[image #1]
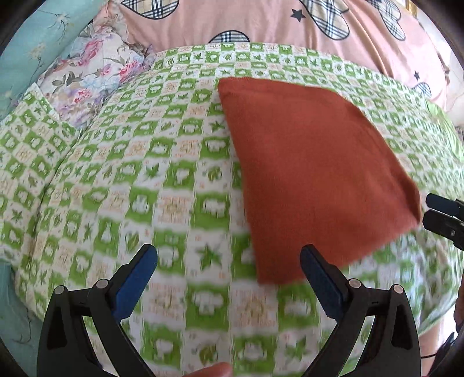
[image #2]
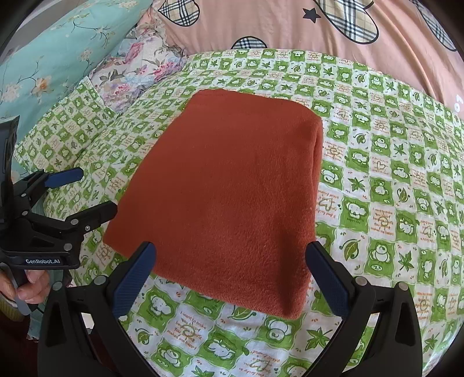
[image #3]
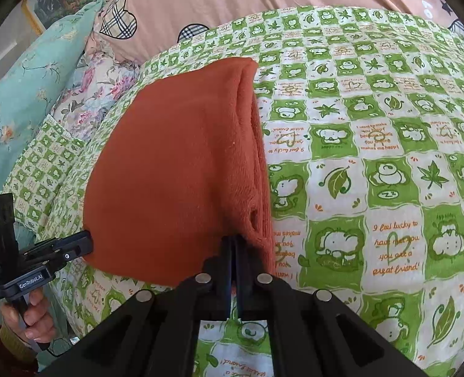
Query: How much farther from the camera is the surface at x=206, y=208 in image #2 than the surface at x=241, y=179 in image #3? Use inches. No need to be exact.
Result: 2 inches
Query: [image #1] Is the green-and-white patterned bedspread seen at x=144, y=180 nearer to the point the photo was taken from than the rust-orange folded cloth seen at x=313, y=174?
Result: no
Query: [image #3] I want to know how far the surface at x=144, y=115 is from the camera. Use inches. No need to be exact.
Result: 8 inches
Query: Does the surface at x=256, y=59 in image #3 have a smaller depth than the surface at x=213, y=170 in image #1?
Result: no
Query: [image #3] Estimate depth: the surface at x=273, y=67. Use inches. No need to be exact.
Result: 9 inches
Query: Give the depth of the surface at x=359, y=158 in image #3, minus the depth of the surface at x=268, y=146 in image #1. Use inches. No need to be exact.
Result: -2 inches
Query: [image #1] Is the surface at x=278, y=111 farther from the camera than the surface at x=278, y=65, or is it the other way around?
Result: the surface at x=278, y=65
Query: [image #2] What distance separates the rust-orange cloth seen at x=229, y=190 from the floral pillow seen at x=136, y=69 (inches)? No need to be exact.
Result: 23 inches
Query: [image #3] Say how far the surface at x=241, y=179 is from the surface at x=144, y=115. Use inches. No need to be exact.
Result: 7 inches
